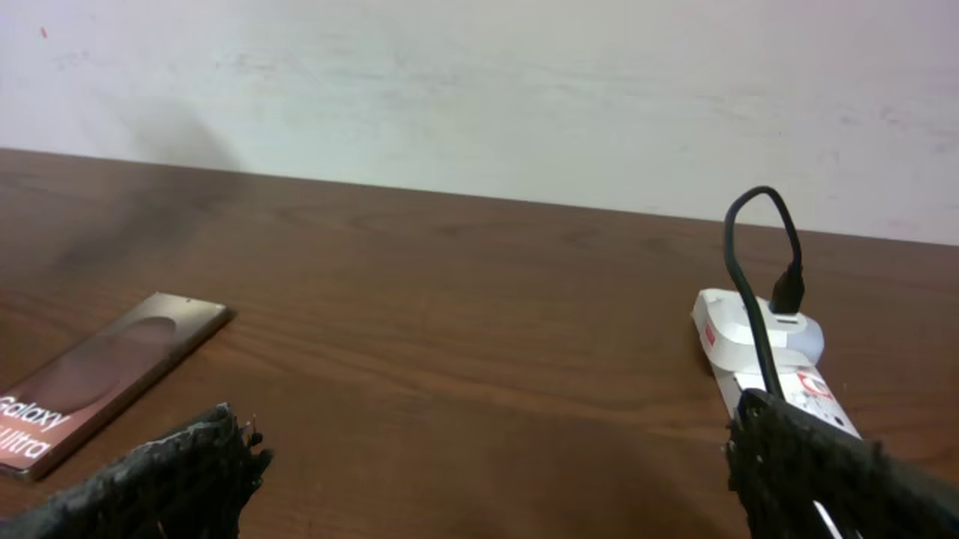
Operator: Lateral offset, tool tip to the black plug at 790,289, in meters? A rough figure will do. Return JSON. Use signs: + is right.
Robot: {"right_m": 0.21}
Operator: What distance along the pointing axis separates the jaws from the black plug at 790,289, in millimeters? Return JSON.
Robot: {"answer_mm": 220}
